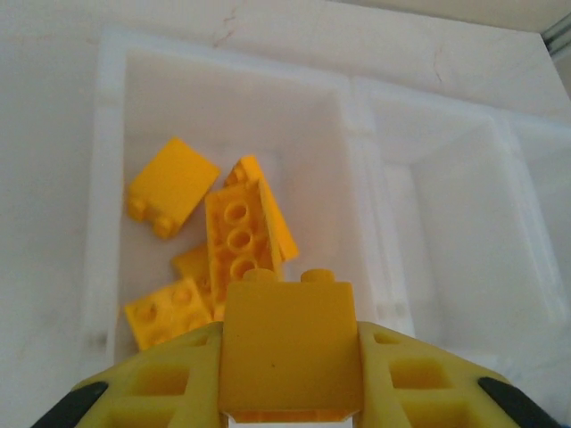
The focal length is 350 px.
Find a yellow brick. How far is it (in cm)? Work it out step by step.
Pixel: (290, 360)
Opposite edges: (222, 345), (358, 345)
Apparent span = 358 - 222 = 136 px
Real span: about 3.0 cm
Depth = focal length * real span / apparent span = 350 * 3.0 / 136 = 7.7 cm
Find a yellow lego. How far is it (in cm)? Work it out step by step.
Pixel: (167, 191)
Opposite edges: (145, 219), (195, 151)
Apparent span = sqrt((195 - 145)^2 + (219 - 151)^2) = 84 px
Real span: about 4.4 cm
Depth = focal length * real span / apparent span = 350 * 4.4 / 84 = 18.3 cm
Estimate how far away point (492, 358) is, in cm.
21.6
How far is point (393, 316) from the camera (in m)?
0.15
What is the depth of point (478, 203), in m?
0.24
